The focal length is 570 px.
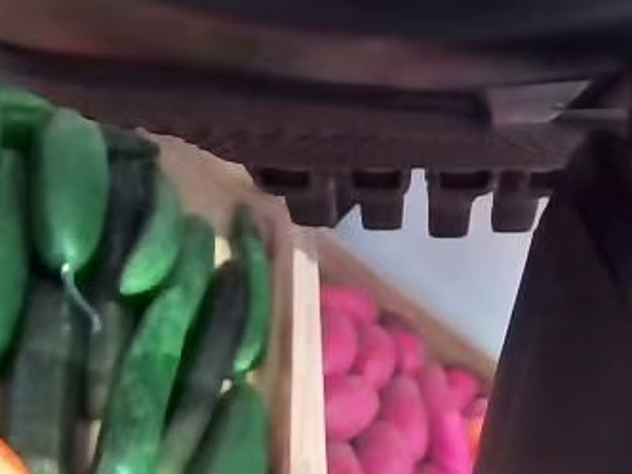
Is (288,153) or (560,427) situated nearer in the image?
(560,427)

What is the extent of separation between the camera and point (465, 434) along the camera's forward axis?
1.702 feet

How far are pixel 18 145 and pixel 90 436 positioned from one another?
0.187m

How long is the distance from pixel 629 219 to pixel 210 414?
369mm

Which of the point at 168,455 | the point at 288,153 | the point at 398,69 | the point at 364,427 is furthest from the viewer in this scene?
the point at 364,427

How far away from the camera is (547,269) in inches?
2.44

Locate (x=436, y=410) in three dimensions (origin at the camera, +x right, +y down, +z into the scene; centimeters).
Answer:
(11.6, 16.9, 53.1)

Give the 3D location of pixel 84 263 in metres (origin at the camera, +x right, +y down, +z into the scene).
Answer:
(-0.133, 0.017, 0.364)

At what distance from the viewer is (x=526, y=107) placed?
58 millimetres

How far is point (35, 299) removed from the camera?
1.179 feet

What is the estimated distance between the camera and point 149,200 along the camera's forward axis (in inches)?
17.22

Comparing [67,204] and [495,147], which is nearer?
[495,147]

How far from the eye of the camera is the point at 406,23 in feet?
0.156

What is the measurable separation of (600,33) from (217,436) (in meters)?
0.364

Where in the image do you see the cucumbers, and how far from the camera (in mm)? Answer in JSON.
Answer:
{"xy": [149, 408], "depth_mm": 336}

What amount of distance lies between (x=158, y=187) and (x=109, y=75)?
0.405 m

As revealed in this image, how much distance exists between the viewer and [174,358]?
365mm

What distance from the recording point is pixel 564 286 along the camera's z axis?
5.7 centimetres
